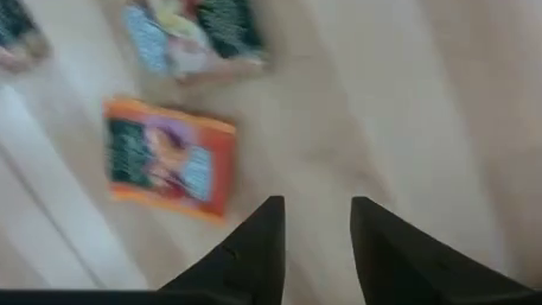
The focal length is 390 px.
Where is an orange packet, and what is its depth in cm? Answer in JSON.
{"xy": [171, 159], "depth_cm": 22.1}
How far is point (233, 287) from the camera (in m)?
0.058
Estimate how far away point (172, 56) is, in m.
0.194
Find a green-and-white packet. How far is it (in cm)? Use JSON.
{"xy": [191, 20], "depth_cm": 18.4}
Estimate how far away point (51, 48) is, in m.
0.210
